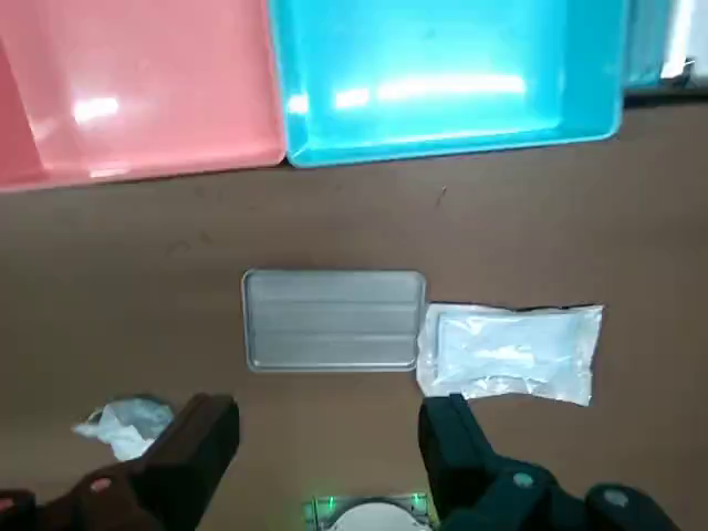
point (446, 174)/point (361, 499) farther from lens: point (361, 499)
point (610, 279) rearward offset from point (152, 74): 82 millimetres
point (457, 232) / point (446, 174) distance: 75 millimetres
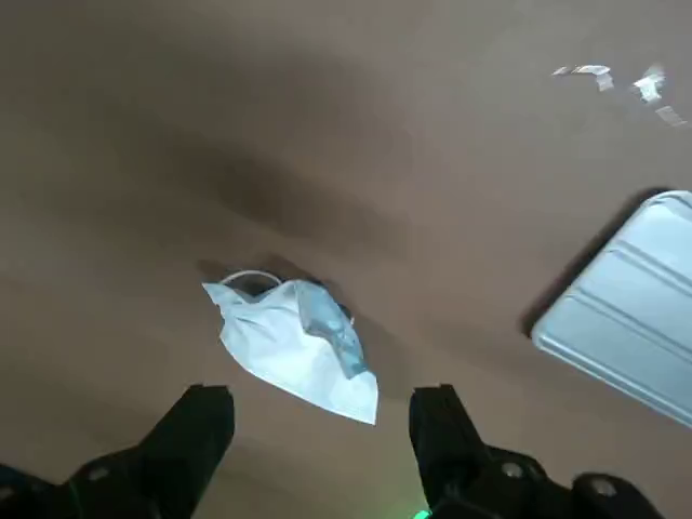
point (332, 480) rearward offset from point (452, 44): 201 millimetres
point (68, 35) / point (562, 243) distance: 386 millimetres
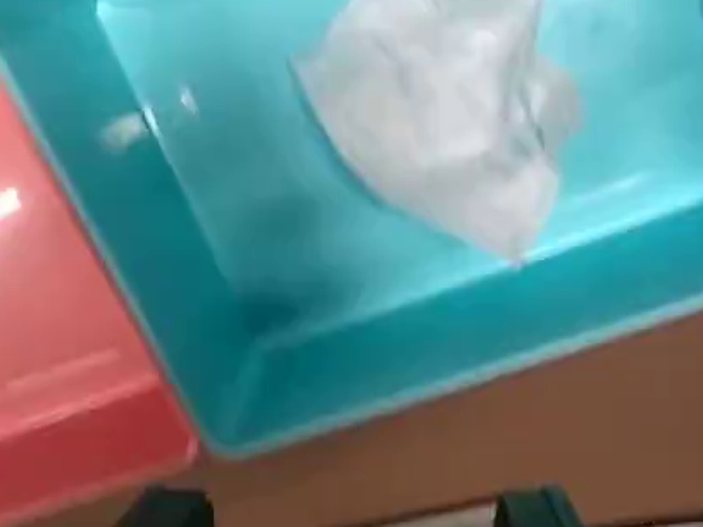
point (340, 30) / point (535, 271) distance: 170 millimetres
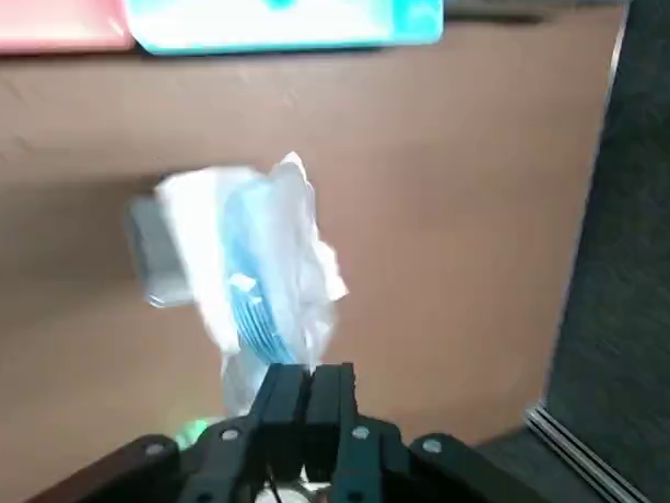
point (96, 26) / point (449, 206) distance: 526 millimetres
